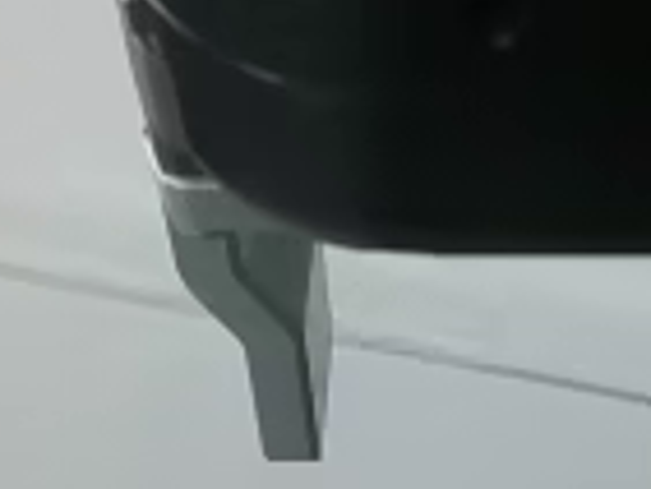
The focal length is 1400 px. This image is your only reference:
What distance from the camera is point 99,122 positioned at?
150.1 cm

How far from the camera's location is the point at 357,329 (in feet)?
3.98

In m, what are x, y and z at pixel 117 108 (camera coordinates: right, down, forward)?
(-0.212, -0.138, 1.493)

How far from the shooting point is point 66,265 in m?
1.27

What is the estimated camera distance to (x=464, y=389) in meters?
1.17

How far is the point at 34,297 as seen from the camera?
1.26 metres

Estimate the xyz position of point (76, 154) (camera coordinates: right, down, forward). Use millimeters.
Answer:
(-257, -92, 1511)

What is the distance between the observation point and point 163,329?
4.048 ft

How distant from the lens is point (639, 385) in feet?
3.79

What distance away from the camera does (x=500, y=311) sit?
1.36 m

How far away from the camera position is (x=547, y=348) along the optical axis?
1.23 meters

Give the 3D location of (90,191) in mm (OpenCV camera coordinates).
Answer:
(-244, -54, 1512)
